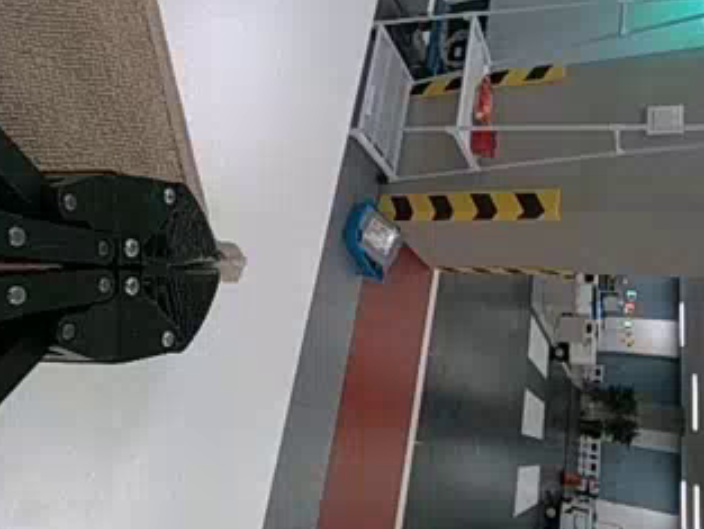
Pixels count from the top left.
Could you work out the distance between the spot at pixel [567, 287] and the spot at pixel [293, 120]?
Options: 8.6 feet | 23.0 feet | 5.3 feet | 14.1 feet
23.0 feet
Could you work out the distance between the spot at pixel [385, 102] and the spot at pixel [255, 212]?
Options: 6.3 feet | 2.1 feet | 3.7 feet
6.3 feet
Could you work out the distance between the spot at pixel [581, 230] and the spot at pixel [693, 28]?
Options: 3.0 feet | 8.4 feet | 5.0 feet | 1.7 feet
3.0 feet
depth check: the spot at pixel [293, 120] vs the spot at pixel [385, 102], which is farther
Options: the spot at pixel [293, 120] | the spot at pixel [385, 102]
the spot at pixel [385, 102]
